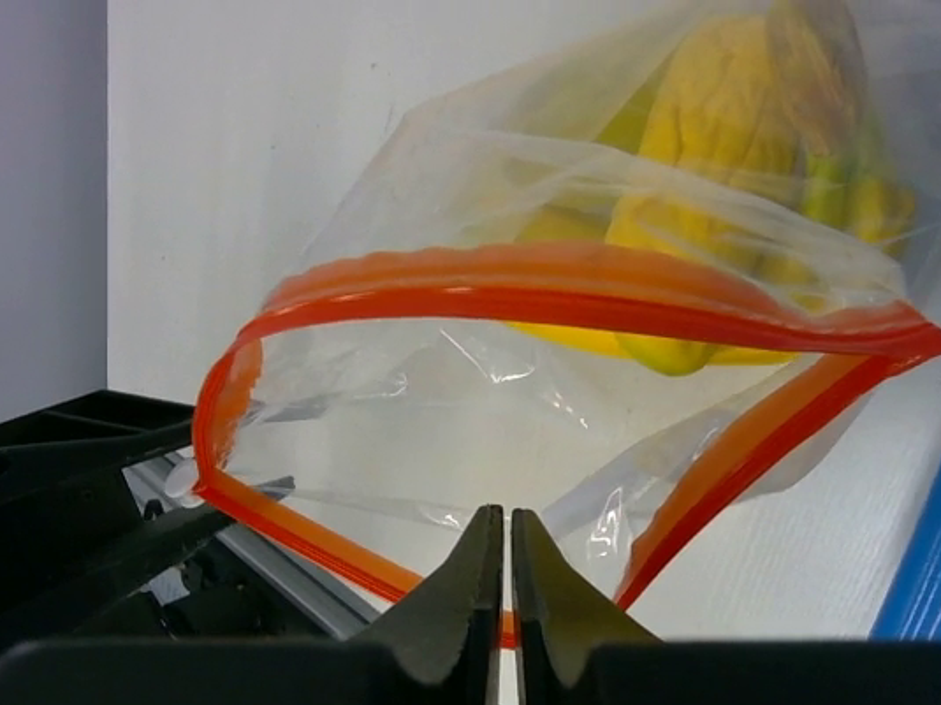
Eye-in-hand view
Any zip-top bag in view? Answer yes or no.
Yes
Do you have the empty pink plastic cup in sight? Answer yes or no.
No
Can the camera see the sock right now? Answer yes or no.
No
